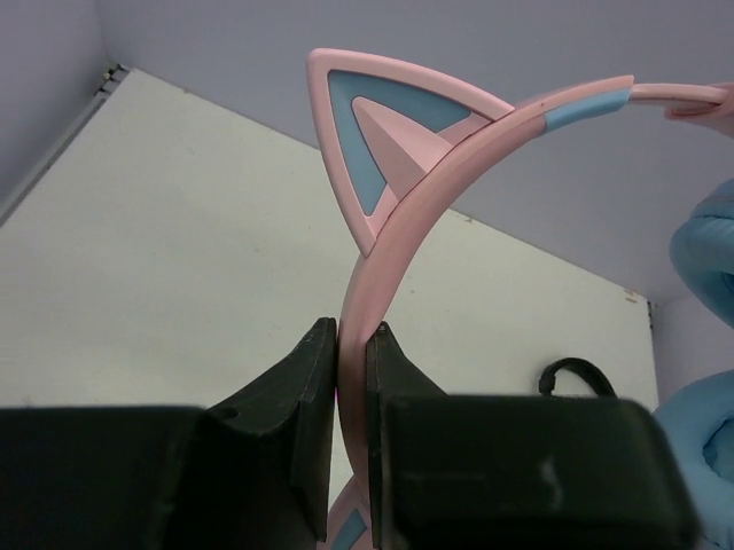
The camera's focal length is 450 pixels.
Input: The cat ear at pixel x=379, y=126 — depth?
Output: 11.7cm
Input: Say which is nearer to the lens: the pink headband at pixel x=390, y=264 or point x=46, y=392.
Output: the pink headband at pixel x=390, y=264
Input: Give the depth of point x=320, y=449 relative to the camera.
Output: 9.3cm
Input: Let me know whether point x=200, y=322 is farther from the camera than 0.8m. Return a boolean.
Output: false
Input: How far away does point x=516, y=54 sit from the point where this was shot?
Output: 59.5cm
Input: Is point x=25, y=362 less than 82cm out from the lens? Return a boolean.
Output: true
